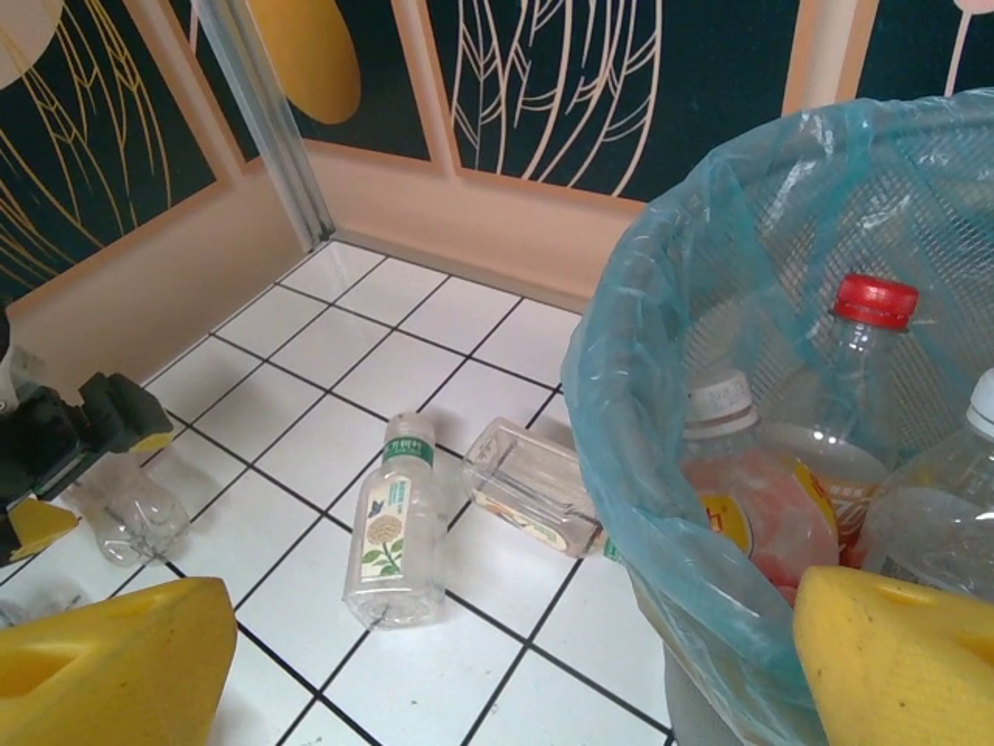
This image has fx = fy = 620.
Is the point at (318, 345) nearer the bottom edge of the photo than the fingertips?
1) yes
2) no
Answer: 2) no
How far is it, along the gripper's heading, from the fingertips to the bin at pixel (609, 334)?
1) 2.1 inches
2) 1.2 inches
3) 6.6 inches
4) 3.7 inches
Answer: 4) 3.7 inches
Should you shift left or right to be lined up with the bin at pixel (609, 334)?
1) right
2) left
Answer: 1) right
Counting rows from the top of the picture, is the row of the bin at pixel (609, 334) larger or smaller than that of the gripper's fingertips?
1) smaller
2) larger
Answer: 1) smaller
